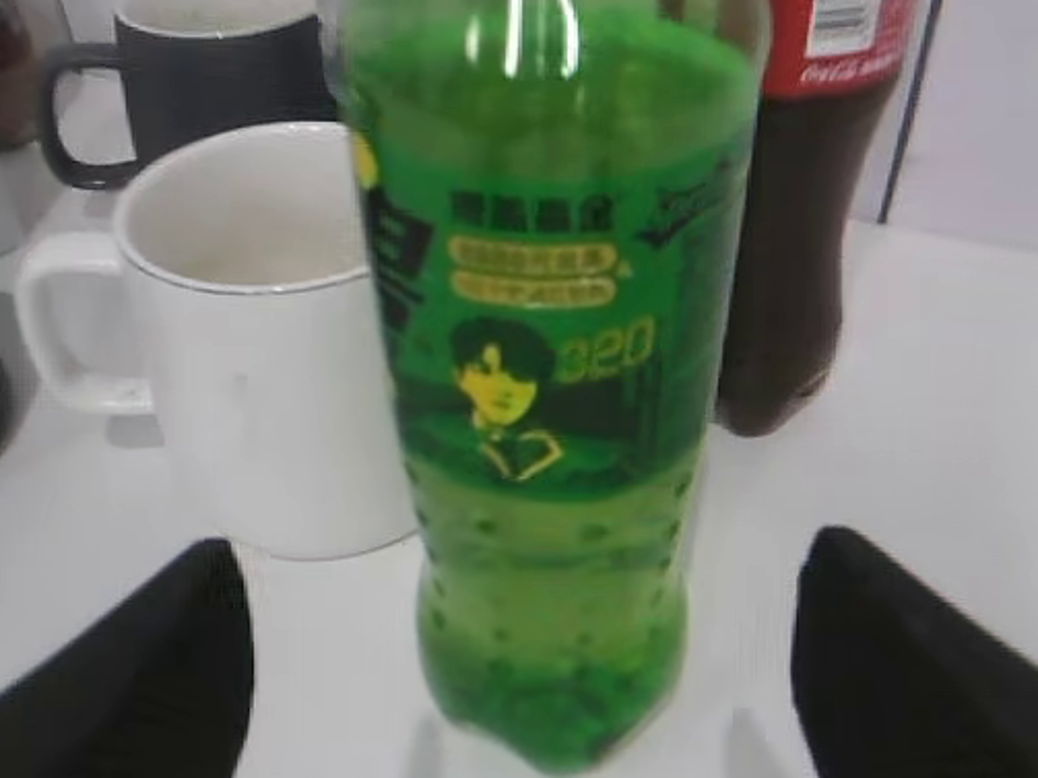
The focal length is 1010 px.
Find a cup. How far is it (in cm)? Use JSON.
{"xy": [234, 246], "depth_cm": 28.1}
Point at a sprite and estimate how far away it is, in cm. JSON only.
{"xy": [549, 102], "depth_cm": 12.6}
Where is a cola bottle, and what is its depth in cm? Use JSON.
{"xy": [845, 1], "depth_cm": 23.0}
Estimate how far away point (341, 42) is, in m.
0.139
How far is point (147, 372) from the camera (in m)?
0.248
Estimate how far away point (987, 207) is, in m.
0.389
